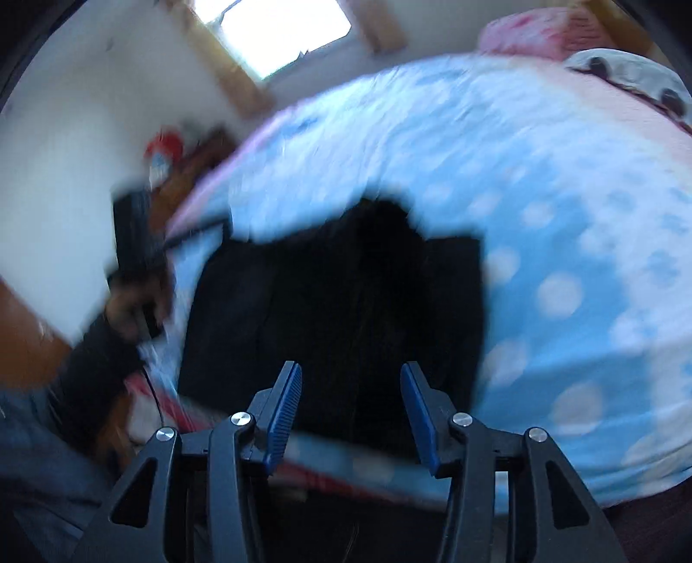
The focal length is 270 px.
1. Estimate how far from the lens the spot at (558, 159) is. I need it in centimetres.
19 cm
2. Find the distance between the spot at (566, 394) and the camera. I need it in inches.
4 in
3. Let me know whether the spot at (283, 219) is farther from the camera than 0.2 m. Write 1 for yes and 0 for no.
1
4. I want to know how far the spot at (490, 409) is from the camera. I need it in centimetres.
13 cm
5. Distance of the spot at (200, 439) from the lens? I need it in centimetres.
7 cm
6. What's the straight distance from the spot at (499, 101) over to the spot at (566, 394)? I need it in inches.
20 in
